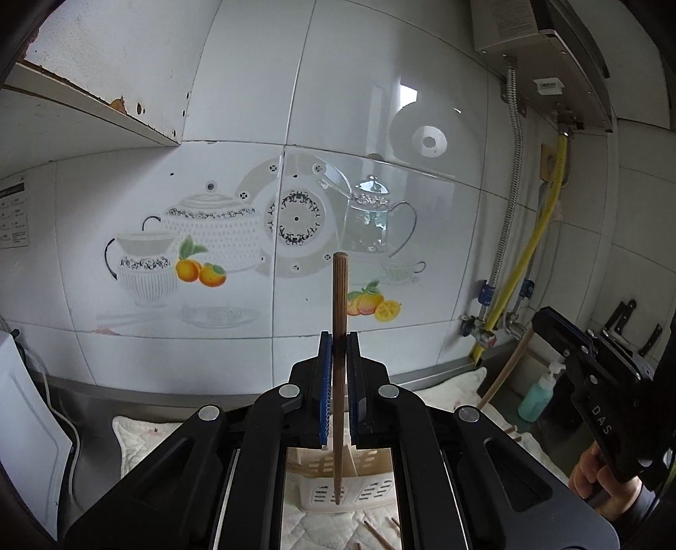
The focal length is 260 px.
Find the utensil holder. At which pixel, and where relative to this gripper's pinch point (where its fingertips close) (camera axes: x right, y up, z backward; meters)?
(346, 487), offset (0.007, -0.220, -0.103)

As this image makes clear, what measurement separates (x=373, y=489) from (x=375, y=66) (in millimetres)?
555

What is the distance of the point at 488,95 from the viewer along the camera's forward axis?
33.5 cm

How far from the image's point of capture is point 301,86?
25.0 cm

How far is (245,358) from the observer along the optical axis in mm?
343

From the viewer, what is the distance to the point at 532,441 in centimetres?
36.5

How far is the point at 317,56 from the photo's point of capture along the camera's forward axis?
239mm

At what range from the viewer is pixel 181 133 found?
216 mm

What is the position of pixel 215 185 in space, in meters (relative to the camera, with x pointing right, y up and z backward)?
(-0.141, 0.099, -0.258)

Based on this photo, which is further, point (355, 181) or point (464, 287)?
point (464, 287)

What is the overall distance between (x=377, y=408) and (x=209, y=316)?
0.294 meters

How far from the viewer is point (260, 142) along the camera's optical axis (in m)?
0.260

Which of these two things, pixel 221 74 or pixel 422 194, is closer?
pixel 221 74

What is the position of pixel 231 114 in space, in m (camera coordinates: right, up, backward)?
(-0.123, 0.179, -0.235)

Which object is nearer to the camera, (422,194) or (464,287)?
(422,194)

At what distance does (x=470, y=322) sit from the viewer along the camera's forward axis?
47.4 centimetres

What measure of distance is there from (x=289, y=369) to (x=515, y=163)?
1.631ft

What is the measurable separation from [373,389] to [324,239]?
26.0cm
